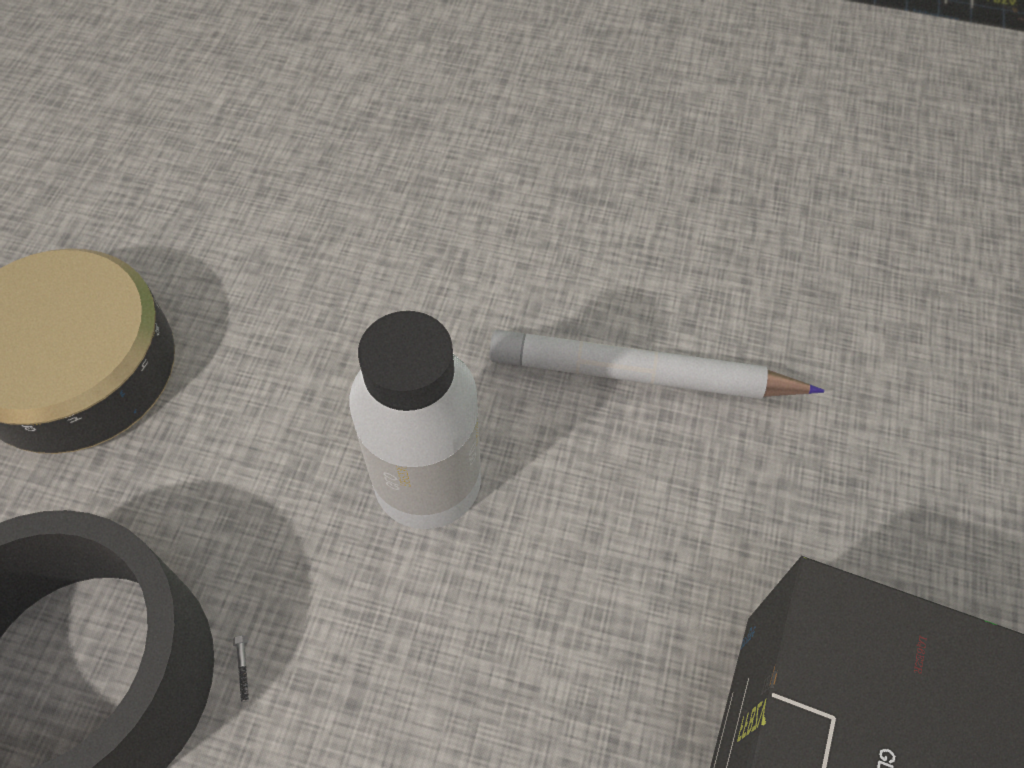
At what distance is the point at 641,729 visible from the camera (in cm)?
32.9

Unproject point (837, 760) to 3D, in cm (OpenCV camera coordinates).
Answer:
(9.1, 10.5, 25.6)

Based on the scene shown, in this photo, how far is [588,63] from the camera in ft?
1.642

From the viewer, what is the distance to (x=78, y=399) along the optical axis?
355mm

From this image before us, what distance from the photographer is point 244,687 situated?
332 millimetres

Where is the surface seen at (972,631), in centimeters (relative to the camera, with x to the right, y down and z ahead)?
(13.8, 7.4, 27.4)

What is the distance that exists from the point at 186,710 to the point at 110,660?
4.5 cm

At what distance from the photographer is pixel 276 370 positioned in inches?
15.82

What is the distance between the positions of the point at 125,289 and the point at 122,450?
0.219 ft

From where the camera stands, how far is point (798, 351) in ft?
1.343

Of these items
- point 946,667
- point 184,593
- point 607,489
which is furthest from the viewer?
point 607,489

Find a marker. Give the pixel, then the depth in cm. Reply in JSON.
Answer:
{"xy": [643, 366], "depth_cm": 38.9}

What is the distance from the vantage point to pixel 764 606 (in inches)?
12.67

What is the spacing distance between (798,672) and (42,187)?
0.408 metres

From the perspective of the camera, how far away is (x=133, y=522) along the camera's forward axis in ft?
1.201

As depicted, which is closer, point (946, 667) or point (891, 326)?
point (946, 667)

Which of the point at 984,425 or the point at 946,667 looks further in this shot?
the point at 984,425

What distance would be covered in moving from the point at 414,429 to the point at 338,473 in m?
0.090

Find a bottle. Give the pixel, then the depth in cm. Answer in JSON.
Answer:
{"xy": [416, 420], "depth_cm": 29.8}
